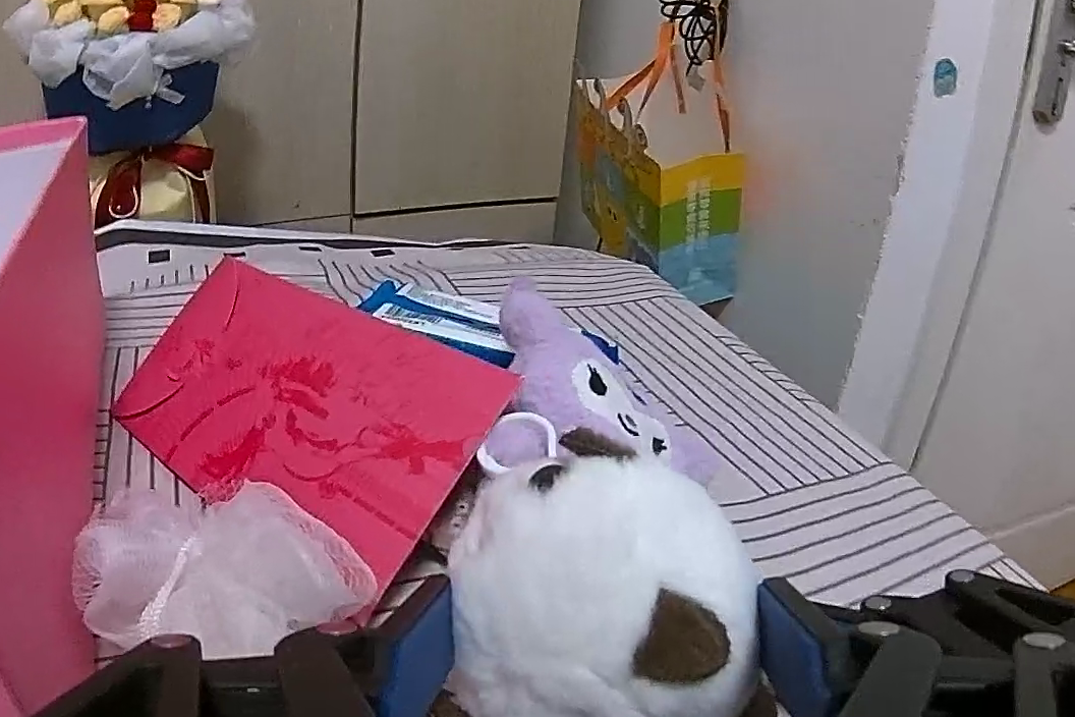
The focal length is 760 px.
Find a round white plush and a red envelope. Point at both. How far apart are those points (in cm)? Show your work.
Round white plush: pixel (562, 570), depth: about 13.7 cm
Red envelope: pixel (285, 387), depth: about 25.8 cm
Offset in the image plane: about 11.3 cm
Depth offset = 25.8 - 13.7 = 12.1 cm
Distance = sqrt(offset in the image plane^2 + depth offset^2) = sqrt(11.3^2 + 12.1^2) = 16.6 cm
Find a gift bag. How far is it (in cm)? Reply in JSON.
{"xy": [664, 170], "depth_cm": 73.9}
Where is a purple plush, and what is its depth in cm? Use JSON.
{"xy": [573, 387], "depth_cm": 24.9}
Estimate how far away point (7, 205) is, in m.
0.273
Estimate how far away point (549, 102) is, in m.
1.123
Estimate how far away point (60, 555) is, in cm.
16.2
